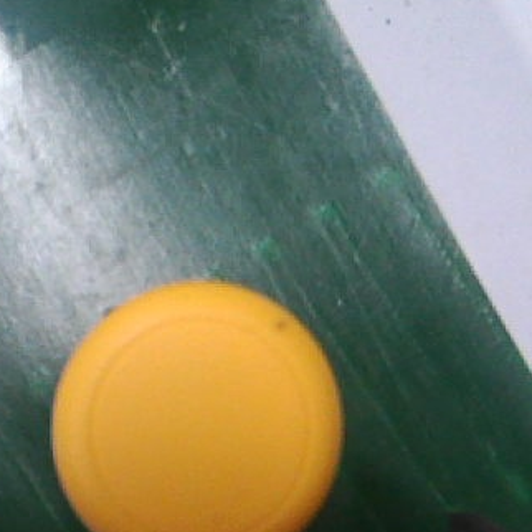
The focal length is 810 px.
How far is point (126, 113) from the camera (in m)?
0.180
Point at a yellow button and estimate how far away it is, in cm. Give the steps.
Position in the image: (197, 410)
Endpoints: (53, 429), (342, 429)
Span in pixels = 342 − 53 = 289 px
Actual span ≈ 4.0 cm
Depth = focal length × actual span ÷ span in pixels = 810 × 4.0 ÷ 289 = 11.2 cm
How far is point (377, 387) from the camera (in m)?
0.181
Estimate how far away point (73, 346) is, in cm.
17.8
